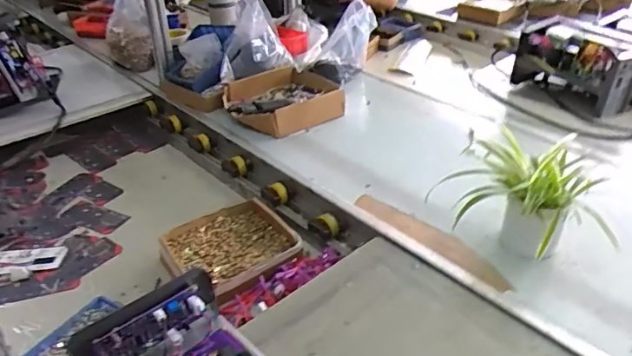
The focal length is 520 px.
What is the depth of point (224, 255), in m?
0.93
